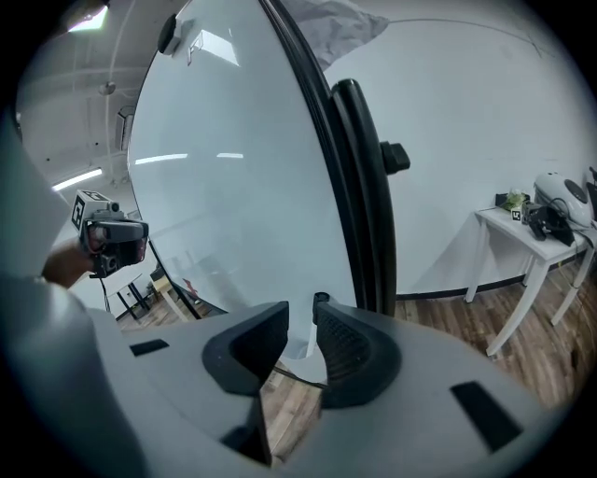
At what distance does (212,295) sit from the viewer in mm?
368

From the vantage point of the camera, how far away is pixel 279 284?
0.630ft

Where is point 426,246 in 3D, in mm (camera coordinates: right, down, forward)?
(887, 72, 797)

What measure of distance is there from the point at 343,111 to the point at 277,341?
162mm

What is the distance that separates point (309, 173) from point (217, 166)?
12.7 centimetres

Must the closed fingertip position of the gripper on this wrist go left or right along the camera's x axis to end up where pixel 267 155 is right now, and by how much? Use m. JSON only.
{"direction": "left", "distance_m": 0.026}

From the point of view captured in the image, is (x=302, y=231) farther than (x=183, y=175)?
No

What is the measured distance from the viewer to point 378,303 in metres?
0.123

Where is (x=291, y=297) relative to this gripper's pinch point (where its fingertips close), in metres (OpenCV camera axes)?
(-0.007, 0.036, 0.086)

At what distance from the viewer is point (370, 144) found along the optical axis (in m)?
0.075

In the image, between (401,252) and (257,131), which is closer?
(257,131)

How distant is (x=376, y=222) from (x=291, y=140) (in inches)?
3.85

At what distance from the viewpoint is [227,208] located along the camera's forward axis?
0.582 feet

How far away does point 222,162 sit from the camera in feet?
0.493

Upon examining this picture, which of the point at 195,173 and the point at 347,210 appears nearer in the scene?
the point at 347,210

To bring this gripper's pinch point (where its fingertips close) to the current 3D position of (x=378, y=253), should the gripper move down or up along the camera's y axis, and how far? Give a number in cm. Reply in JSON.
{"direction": "up", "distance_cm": 3.9}

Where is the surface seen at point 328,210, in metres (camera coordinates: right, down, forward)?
(0.024, -0.022, 0.121)

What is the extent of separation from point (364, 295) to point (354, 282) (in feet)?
0.060

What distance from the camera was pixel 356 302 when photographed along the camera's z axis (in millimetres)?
144

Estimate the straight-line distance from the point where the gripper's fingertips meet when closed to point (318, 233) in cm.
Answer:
6.6

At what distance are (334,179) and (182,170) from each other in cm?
26.8

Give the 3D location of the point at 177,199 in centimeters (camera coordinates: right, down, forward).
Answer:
(-26.7, -7.9, 24.2)

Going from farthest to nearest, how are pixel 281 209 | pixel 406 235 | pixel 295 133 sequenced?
pixel 406 235 → pixel 281 209 → pixel 295 133

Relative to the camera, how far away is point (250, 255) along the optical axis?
194mm

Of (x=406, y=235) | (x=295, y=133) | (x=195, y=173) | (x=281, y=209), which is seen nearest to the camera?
(x=295, y=133)

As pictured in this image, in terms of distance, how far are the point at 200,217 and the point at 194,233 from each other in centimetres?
6.4

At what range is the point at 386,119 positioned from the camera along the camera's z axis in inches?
23.08
